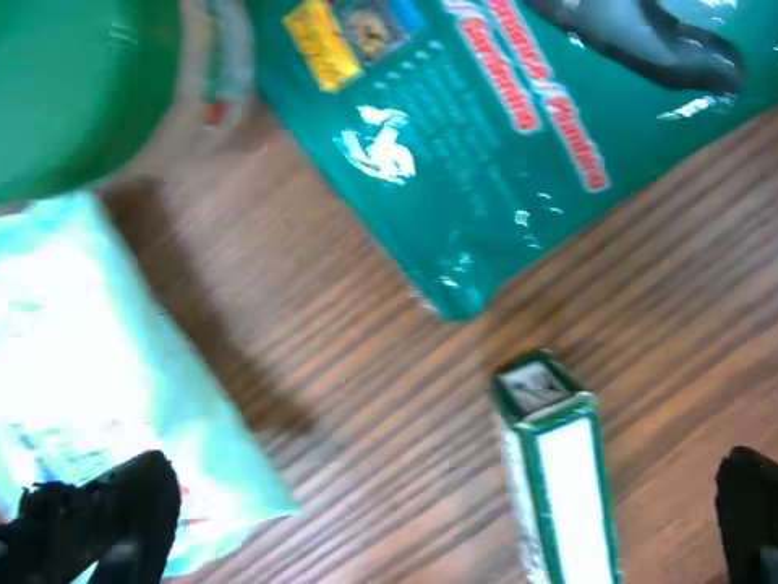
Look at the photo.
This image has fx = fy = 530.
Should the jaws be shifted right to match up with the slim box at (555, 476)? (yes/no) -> Yes
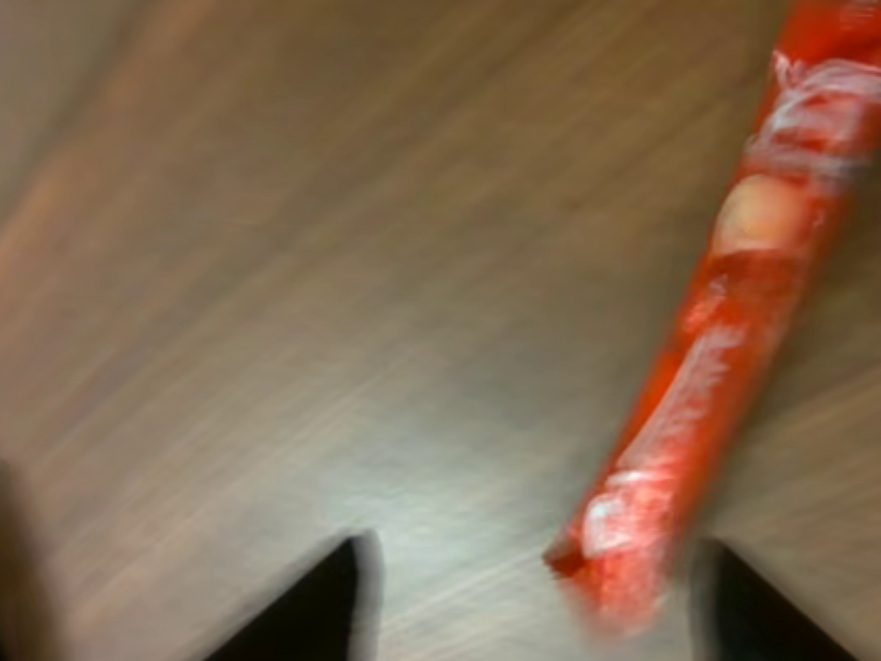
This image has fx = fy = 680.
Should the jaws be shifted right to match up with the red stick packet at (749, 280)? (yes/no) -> Yes
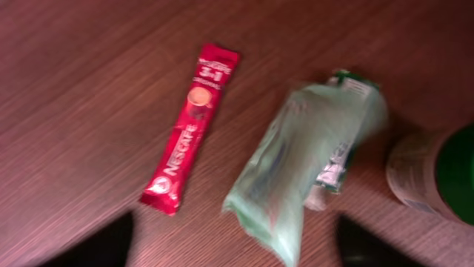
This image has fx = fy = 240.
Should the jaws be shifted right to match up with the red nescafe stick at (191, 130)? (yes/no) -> No
